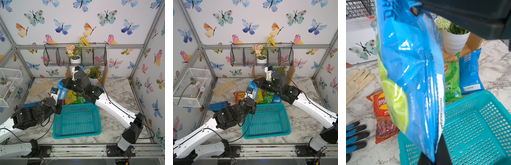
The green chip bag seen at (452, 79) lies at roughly 37 cm from the camera.
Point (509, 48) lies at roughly 8 cm from the camera.
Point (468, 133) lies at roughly 37 cm from the camera.
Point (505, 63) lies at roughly 56 cm from the camera.
